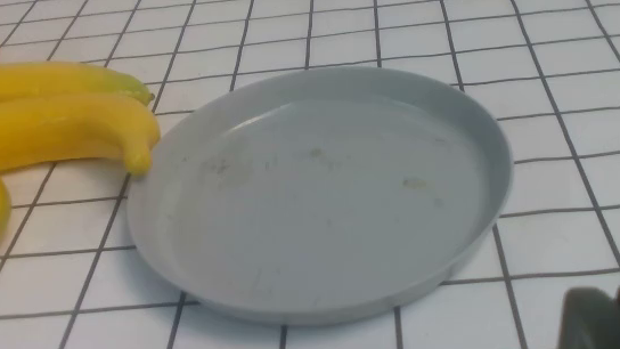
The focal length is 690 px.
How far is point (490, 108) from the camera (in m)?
0.403
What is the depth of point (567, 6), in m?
0.483
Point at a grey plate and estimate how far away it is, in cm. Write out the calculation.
Position in the image: (320, 193)
Opposite edges: (129, 222), (512, 171)
Size in pixels = √((512 - 129)² + (222 - 171)²) = 386 px
Physical size ≈ 18.6 cm
Depth = focal length × physical size / size in pixels = 690 × 18.6 / 386 = 33.2 cm
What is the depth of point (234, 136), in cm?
40.4
